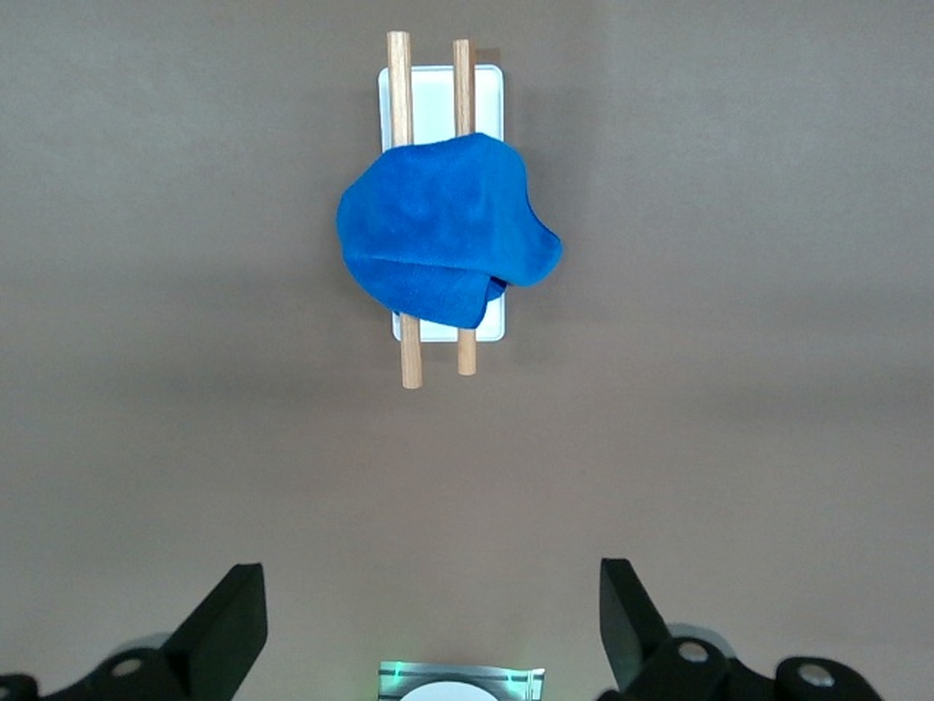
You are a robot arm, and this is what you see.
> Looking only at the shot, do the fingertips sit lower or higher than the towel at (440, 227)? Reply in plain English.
The fingertips are lower in the shot.
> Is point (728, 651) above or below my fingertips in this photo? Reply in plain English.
In the photo, point (728, 651) is below the fingertips.
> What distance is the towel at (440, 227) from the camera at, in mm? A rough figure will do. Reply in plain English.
380 millimeters or so.
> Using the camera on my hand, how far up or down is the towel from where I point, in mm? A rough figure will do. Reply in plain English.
That's 130 millimeters up, gripper frame.
